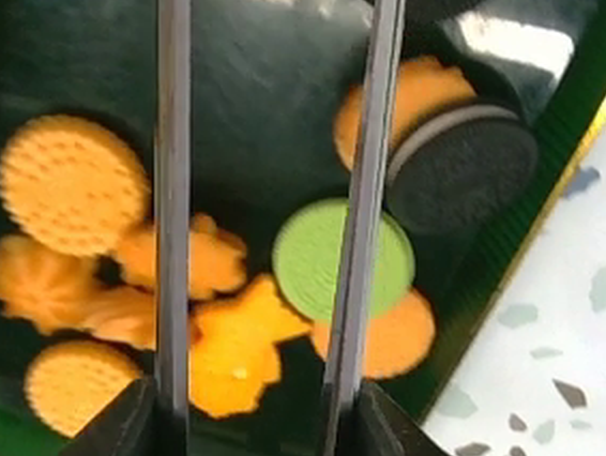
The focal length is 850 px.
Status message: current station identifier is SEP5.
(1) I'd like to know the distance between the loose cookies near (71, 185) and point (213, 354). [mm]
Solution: around 77 millimetres
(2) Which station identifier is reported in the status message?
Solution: Station identifier SEP5
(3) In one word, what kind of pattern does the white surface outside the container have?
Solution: Speckled
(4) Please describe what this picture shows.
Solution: The picture shows several toy-like or real cookies and other orange pieces of various shapes in a dark green container on a speckled surface, with two metallic gripper fingers in the foreground.
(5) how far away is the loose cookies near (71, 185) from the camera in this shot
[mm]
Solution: around 268 millimetres
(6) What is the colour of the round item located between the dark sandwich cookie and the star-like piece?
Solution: The round item is green.
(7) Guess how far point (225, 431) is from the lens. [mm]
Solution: around 342 millimetres
